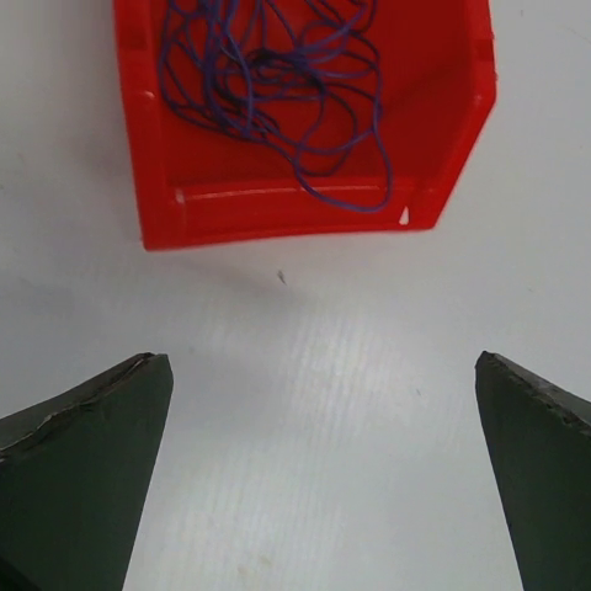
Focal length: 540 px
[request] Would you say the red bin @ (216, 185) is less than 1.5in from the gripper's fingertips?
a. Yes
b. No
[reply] b
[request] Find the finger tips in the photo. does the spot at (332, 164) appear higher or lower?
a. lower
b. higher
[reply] b
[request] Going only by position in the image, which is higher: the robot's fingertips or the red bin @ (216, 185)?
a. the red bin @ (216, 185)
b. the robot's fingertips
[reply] a
